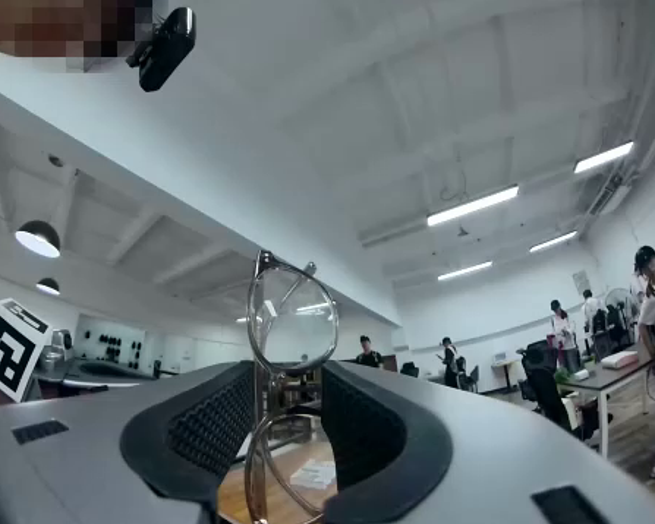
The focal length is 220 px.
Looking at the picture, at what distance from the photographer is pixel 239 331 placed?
740.3cm

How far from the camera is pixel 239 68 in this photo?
1.605 m

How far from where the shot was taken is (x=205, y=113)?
1.354m

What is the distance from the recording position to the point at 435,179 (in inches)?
123.53

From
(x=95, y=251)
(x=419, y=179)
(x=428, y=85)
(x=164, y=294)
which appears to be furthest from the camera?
(x=164, y=294)

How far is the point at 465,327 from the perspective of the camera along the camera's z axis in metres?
5.273

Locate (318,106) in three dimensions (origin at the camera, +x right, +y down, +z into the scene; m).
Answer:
(-0.054, -1.693, 2.103)

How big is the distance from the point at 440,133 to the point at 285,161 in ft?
6.549

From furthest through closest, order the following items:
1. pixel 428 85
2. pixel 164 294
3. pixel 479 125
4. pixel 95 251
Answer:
pixel 164 294 > pixel 95 251 > pixel 479 125 > pixel 428 85

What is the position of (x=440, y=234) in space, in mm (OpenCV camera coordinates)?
(2358, -544, 4443)

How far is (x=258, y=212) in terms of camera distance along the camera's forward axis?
1670 mm

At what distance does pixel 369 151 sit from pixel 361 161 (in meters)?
0.188

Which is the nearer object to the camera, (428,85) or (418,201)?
(428,85)

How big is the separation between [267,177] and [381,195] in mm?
2100

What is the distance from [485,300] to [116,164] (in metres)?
6.907

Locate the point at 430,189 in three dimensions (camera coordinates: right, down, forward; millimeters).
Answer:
(1651, -1130, 3336)

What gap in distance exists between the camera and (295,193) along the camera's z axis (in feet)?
7.654

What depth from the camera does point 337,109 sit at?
2.154m

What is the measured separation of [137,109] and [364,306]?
3512 mm

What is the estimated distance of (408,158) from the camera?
279.8 centimetres

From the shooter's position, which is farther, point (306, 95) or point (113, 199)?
point (113, 199)

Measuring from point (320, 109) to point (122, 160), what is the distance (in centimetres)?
204.6

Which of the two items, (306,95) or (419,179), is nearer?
(306,95)
